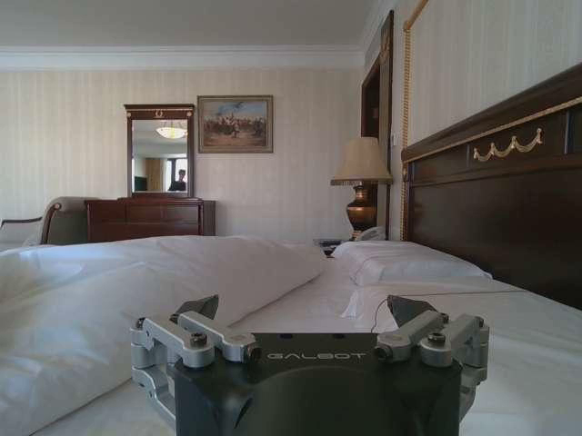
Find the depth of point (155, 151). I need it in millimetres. 3690 mm
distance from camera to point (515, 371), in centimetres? 42.3 cm
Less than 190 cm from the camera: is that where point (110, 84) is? no
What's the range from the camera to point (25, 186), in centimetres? 378.0 cm
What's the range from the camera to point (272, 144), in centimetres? 367.5 cm
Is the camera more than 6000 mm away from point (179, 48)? no
